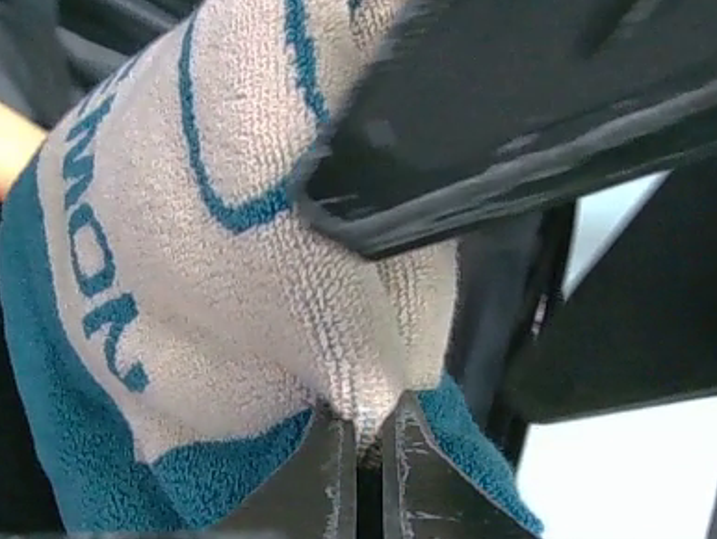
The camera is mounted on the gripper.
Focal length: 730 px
Is it the surface at x=652, y=129 or the surface at x=656, y=370 that's closer to the camera? Answer in a sentence.
The surface at x=652, y=129 is closer to the camera.

is the surface at x=513, y=292 nearer to camera compared to the surface at x=220, y=255
No

Say the depth of the surface at x=353, y=463. Tell me briefly.
About 103 mm.

